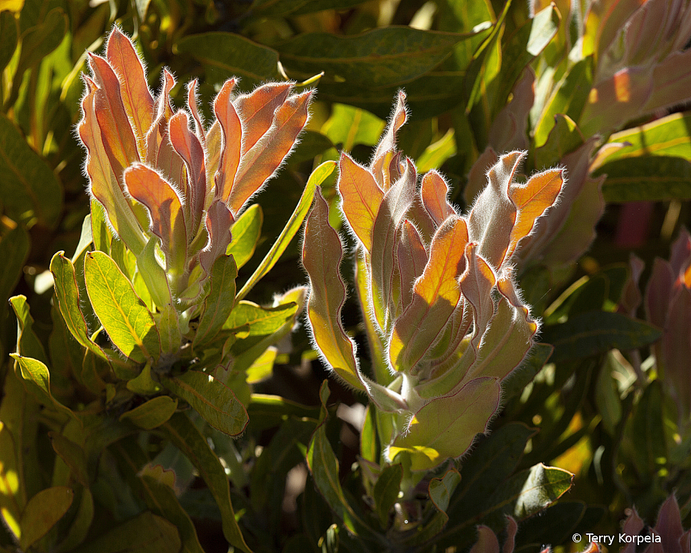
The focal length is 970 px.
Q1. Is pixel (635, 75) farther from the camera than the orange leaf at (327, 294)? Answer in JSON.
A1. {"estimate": true}

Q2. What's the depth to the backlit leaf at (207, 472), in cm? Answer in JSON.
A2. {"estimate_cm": 41.7}

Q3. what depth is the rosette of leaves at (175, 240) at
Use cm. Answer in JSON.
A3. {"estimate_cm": 37.9}

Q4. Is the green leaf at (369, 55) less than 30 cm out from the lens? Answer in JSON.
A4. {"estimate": false}

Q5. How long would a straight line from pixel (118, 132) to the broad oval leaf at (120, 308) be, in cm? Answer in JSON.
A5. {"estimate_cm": 6.9}

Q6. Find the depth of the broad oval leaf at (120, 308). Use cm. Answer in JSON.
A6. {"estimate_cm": 38.3}

